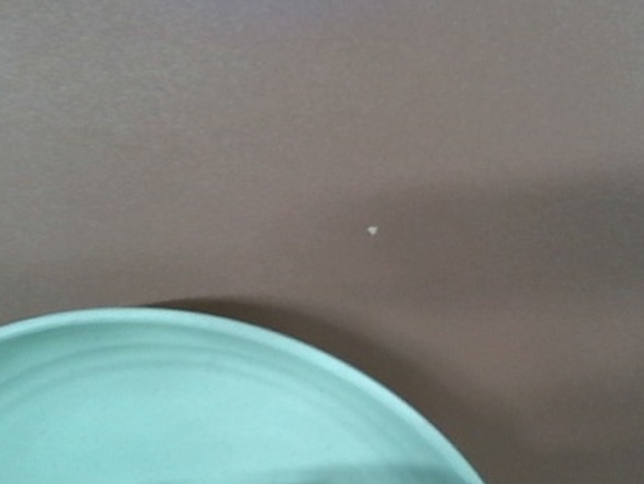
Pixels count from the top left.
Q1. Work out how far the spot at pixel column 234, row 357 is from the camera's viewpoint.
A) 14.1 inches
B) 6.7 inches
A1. B) 6.7 inches

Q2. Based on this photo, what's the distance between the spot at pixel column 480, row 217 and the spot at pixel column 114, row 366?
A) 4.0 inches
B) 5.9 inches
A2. A) 4.0 inches

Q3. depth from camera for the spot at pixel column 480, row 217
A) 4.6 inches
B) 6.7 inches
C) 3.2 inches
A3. B) 6.7 inches

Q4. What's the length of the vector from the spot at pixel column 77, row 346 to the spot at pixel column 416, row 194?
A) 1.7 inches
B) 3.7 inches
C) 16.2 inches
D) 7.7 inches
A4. B) 3.7 inches

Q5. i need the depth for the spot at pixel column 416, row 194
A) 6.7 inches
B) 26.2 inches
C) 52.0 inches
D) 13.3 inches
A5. A) 6.7 inches

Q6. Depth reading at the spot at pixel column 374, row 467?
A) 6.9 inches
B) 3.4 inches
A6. A) 6.9 inches

